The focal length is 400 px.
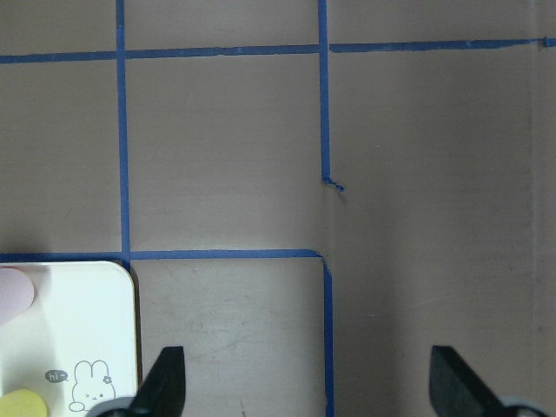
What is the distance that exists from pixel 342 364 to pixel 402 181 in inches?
8.95

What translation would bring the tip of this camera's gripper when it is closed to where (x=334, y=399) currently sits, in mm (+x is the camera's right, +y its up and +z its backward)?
(52, -167, -318)

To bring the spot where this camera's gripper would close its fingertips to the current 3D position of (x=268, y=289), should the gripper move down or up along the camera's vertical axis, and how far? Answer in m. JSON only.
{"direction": "down", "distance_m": 0.037}

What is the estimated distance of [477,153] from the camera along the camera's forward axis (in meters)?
0.467

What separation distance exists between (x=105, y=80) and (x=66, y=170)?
0.387ft

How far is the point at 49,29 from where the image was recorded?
481 millimetres

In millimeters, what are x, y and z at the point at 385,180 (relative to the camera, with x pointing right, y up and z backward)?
(123, 35, -471)

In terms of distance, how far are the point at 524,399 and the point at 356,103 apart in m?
0.399

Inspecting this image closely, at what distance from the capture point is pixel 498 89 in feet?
1.525

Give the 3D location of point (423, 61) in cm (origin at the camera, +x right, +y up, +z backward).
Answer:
(16.6, 17.3, -46.7)

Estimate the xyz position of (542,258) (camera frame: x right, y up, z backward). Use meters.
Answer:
(0.305, -0.056, -0.467)

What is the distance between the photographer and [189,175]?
0.479 metres

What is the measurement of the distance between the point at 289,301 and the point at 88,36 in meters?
0.398

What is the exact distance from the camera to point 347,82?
470 millimetres

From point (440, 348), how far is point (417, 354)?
37.0 centimetres

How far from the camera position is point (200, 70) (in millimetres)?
476

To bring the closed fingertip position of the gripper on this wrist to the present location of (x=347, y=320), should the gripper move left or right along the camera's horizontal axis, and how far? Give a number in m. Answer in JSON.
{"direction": "right", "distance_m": 0.068}

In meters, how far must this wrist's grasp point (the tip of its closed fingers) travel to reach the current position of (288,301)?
0.322

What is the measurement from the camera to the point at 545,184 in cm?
46.5

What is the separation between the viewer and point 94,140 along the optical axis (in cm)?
48.2

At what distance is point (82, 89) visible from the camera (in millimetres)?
481

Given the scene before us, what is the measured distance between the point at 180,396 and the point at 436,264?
397 millimetres
